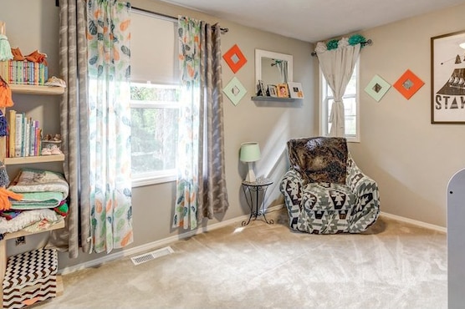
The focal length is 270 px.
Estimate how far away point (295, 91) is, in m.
3.887
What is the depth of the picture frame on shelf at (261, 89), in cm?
351.8
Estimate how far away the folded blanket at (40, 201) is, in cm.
182.2
